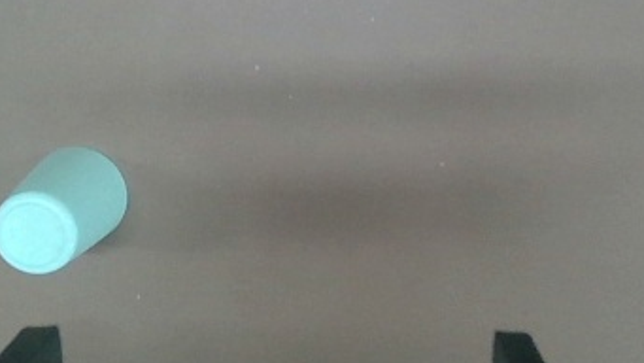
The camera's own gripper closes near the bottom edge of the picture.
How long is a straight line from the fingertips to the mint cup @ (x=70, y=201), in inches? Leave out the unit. 13.9
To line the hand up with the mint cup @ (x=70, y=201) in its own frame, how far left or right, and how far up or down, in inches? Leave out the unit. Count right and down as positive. (-6.2, 2.1)
